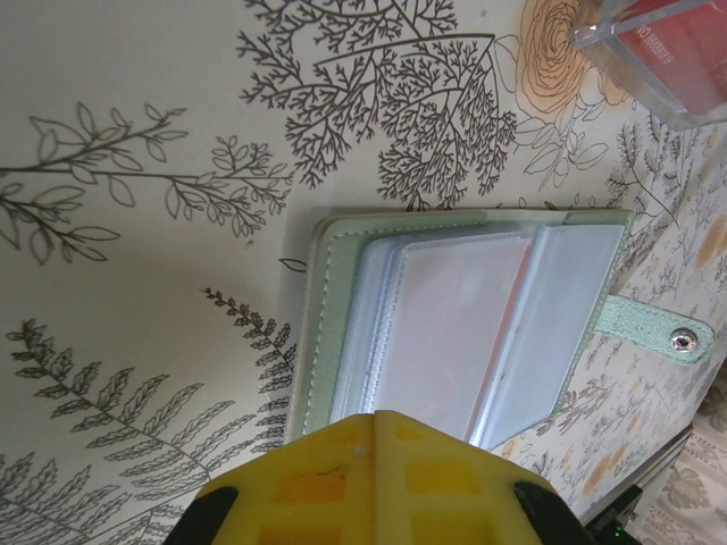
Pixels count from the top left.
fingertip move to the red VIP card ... right by 4 inches, up by 3 inches, forward by 3 inches
